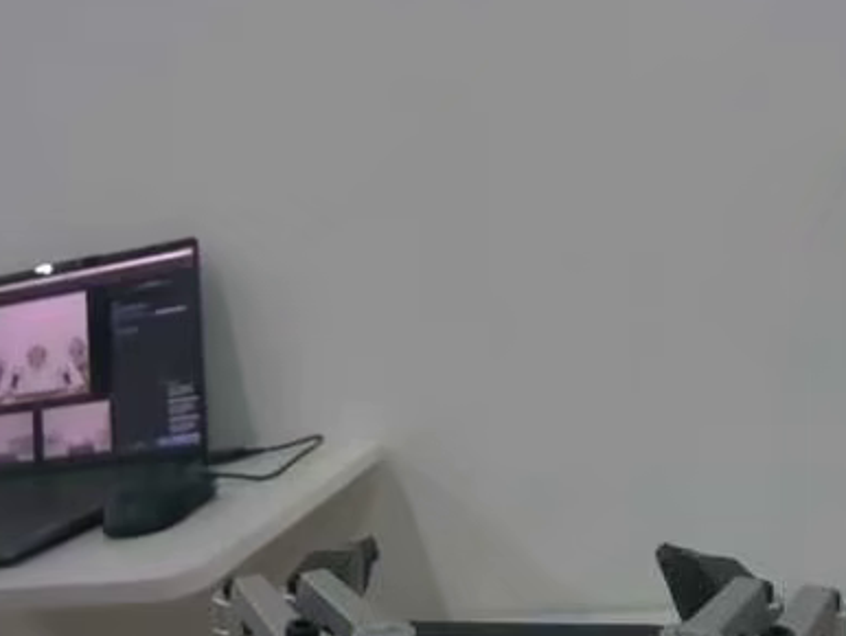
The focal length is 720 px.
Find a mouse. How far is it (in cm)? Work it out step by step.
Position in the image: (154, 503)
Edge pixels: (104, 520), (212, 484)
Size in the image = sqrt((212 - 104)**2 + (520 - 484)**2) = 114 px
Physical size ~ 9.4 cm
Depth = focal length * physical size / size in the image = 720 * 9.4 / 114 = 59.4 cm
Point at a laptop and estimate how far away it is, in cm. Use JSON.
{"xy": [77, 367], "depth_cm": 83.1}
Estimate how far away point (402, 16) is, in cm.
74.6
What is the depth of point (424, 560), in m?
0.804
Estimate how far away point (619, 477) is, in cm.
74.2
